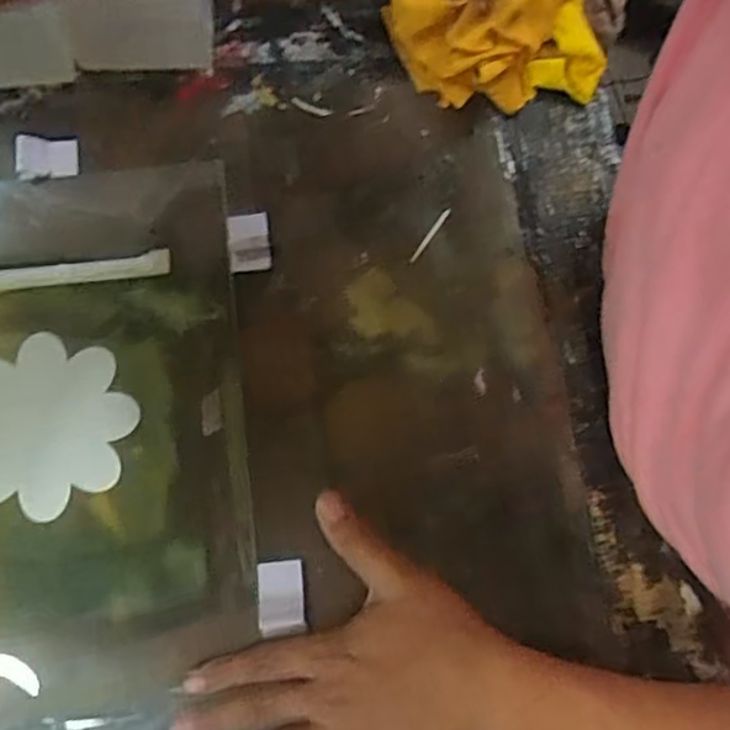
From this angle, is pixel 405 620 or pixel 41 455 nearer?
pixel 405 620

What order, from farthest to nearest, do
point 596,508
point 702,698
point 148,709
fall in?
1. point 596,508
2. point 148,709
3. point 702,698

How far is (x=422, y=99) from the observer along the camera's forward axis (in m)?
0.521

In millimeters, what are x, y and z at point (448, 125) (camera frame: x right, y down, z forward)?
(60, -174, 520)

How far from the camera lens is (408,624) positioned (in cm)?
39.7

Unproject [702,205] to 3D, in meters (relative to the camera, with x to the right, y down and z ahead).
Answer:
(0.144, -0.068, 0.306)

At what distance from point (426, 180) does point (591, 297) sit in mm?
144

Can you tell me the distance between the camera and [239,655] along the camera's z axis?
1.408 ft

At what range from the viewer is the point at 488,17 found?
0.489m

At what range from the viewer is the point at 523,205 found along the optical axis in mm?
508

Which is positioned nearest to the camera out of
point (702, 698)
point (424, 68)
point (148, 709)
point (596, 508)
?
point (702, 698)

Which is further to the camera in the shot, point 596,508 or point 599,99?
point 599,99

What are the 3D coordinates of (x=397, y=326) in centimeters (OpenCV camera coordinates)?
(2.8, -3.4, 62.5)

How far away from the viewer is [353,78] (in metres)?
0.522

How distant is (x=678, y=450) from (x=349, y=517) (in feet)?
0.589

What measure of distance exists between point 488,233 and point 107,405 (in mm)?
305

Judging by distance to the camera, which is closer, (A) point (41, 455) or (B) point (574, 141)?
(A) point (41, 455)

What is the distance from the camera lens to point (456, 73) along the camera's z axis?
501mm

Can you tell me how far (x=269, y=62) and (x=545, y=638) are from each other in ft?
1.591

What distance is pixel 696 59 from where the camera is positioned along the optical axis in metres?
0.299

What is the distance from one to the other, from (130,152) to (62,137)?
0.153 ft

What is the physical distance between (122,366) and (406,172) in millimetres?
239

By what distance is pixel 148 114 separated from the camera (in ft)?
1.682
